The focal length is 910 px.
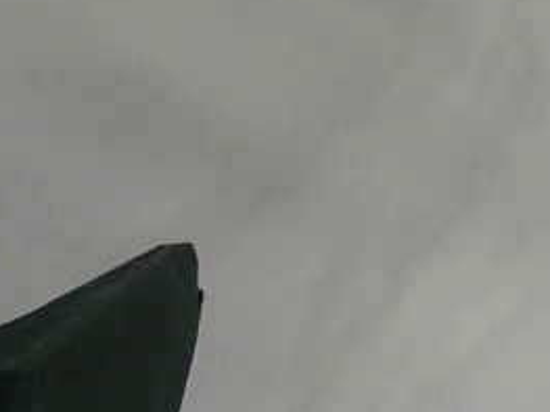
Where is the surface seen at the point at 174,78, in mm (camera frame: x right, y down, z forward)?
(-27, -36, 265)

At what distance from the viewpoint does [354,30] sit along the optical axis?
254 mm

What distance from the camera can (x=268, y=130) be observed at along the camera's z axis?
266 mm

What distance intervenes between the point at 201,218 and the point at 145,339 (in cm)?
14.6

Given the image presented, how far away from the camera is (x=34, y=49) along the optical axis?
10.56 inches

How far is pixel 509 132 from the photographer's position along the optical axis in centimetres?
25.6

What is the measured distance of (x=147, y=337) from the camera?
0.132 metres

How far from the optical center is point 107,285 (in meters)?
0.131

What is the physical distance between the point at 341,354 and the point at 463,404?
0.042 meters

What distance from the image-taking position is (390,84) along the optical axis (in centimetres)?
25.7

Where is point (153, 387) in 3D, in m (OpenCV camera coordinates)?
(-0.016, 0.026, 0.136)

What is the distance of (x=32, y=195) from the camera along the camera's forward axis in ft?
0.924

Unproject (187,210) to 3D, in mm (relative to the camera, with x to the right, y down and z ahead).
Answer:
(-24, 1, 277)

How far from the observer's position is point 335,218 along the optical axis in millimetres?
271

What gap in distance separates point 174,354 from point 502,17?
0.149 metres
